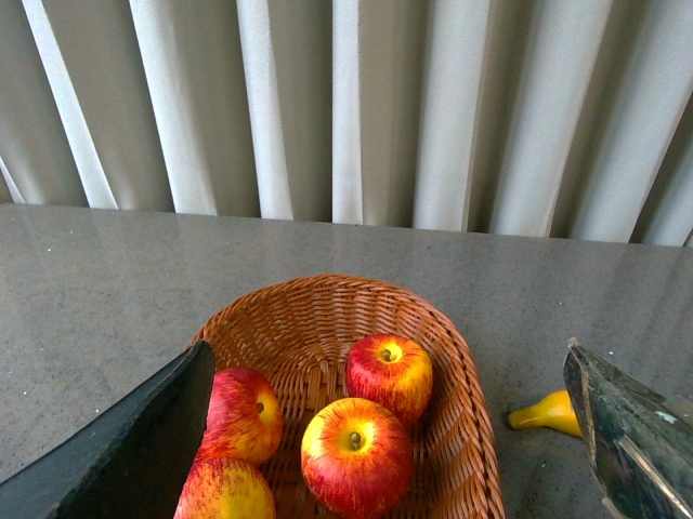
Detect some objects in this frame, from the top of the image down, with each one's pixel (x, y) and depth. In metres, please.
1. white curtain: [572, 119]; 0.568 m
2. brown wicker basket: [300, 333]; 0.436 m
3. red apple: [392, 371]; 0.322 m
4. red apple: [244, 420]; 0.275 m
5. red apple: [356, 456]; 0.263 m
6. red apple: [216, 488]; 0.221 m

